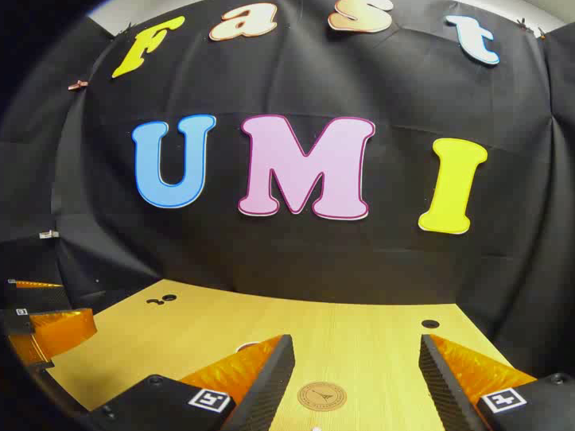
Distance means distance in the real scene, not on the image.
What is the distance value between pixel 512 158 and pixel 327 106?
598 mm

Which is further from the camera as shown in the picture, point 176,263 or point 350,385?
point 176,263

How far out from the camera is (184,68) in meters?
0.643

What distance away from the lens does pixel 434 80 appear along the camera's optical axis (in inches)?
21.72

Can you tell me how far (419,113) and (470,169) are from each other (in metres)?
0.236

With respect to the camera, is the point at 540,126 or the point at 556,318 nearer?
the point at 556,318

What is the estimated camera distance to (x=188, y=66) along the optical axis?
0.639 meters

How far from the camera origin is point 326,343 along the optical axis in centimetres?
52.5

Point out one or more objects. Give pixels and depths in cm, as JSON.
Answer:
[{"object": "round tan coaster", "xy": [322, 395], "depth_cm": 34.6}]

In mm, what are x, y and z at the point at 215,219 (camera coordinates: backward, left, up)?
(-740, 215, -10)

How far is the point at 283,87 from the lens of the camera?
0.618 metres

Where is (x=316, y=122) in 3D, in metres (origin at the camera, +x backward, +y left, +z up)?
(-0.630, -0.066, 0.277)

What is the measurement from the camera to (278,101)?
0.628m

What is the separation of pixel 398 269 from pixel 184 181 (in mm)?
699

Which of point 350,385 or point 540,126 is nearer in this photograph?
point 350,385

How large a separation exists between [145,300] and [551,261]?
1359 millimetres

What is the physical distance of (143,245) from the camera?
2.690 ft

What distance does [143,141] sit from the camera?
0.700 metres
